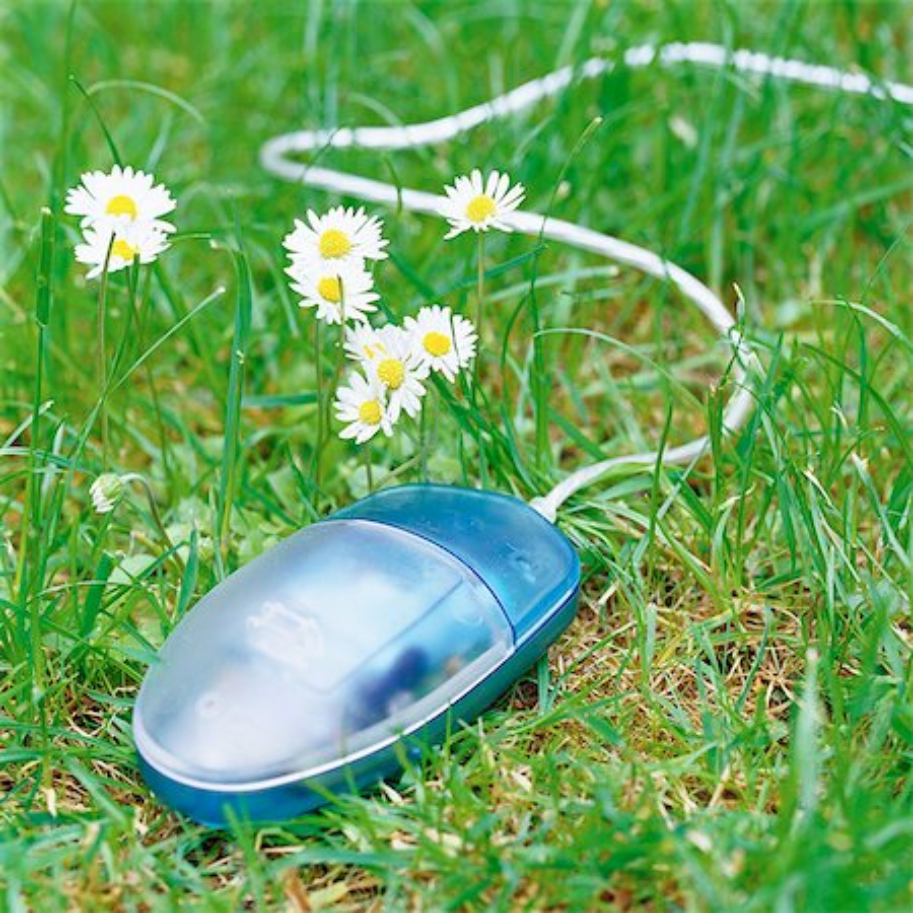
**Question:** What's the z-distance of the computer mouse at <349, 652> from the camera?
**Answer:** roughly 482 mm

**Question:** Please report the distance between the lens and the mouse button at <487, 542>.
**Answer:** roughly 516 mm

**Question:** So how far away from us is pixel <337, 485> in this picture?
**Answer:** roughly 600 mm

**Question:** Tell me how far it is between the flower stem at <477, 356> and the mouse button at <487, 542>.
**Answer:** roughly 57 mm

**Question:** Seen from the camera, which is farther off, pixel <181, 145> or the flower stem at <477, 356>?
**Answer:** pixel <181, 145>

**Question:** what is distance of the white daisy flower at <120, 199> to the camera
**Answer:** roughly 526 mm

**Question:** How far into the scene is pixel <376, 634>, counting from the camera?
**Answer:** roughly 485 mm

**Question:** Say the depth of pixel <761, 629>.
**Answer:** roughly 551 mm

